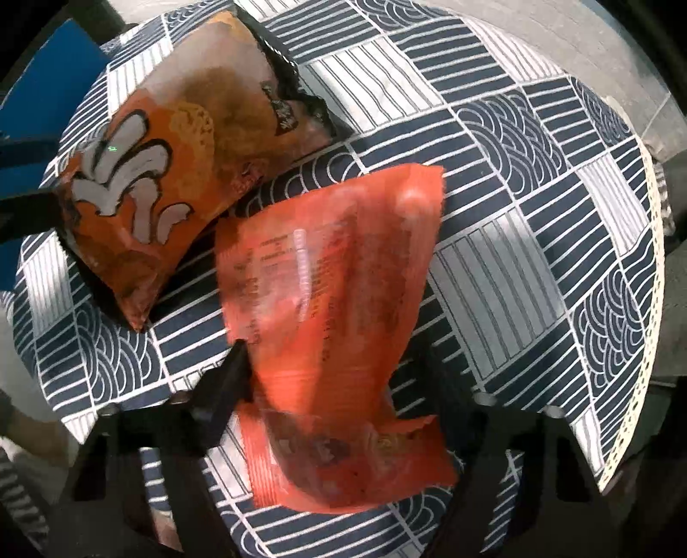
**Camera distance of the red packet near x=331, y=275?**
The red packet near x=331, y=275 sits about 0.092 m away.

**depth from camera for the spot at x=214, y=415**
Estimated at 0.068 m.

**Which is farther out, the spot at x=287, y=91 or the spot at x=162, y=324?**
The more distant is the spot at x=162, y=324.

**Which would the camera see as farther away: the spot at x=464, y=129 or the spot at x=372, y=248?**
The spot at x=464, y=129 is deeper.

